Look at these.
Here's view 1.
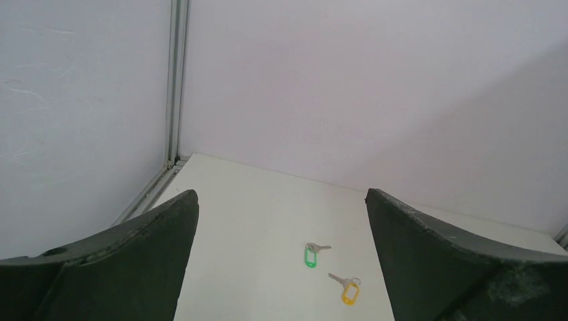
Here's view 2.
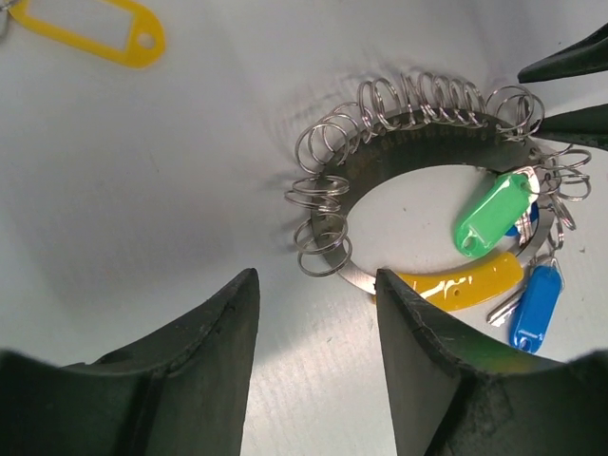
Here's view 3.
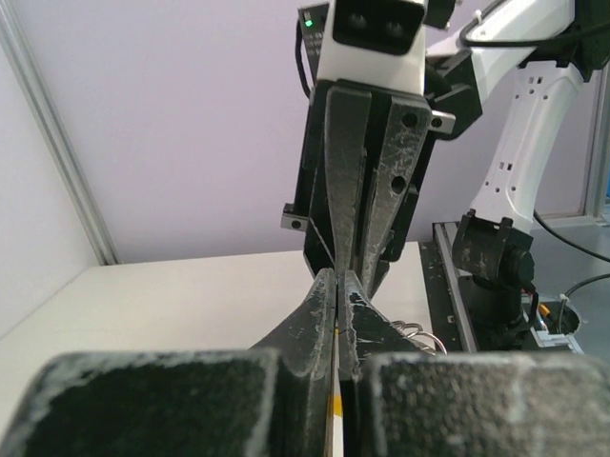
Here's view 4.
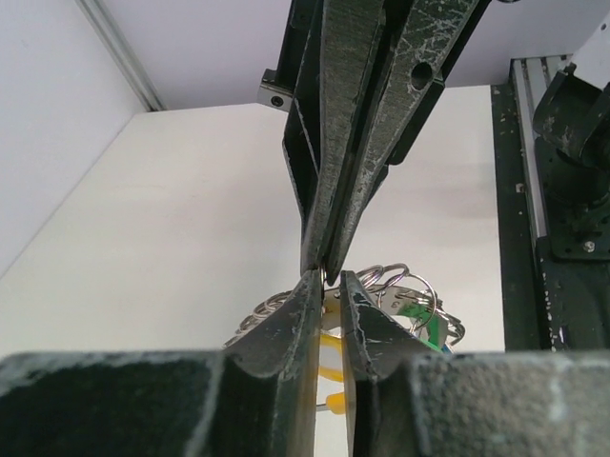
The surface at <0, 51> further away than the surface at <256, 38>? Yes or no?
no
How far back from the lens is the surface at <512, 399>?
about 3.0 cm
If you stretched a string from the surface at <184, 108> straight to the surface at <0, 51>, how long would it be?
about 29.4 cm
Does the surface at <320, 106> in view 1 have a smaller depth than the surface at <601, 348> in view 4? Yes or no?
no
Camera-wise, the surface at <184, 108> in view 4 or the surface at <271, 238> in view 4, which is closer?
the surface at <271, 238> in view 4
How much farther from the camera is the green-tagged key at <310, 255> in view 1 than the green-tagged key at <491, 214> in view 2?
38.4 cm
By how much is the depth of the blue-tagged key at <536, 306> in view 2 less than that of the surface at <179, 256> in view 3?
74.8 cm
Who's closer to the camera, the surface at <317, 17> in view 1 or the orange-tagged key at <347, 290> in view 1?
the orange-tagged key at <347, 290> in view 1
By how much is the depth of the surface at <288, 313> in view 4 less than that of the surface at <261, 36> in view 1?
55.2 cm
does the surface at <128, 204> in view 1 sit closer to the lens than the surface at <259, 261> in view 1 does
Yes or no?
no
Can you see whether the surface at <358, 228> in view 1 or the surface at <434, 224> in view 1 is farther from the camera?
the surface at <358, 228> in view 1
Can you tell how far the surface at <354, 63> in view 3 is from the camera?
about 20.2 cm
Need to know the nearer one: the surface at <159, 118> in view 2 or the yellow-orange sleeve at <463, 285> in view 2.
the surface at <159, 118> in view 2
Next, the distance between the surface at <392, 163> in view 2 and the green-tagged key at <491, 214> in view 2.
about 5.6 cm
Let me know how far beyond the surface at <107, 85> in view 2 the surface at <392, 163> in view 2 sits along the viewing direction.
about 3.2 cm
